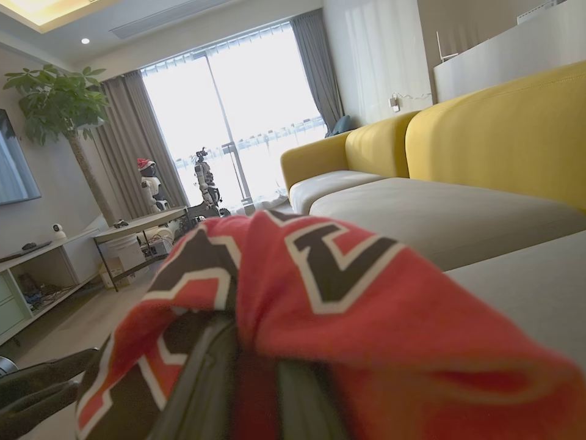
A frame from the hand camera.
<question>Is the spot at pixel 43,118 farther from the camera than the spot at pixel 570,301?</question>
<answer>Yes</answer>
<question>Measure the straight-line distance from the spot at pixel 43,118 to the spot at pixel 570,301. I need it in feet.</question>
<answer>Around 11.3 feet</answer>
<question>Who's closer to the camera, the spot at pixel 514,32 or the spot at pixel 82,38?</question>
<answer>The spot at pixel 514,32</answer>
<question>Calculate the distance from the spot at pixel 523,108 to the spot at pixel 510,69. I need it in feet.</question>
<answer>Around 1.7 feet</answer>
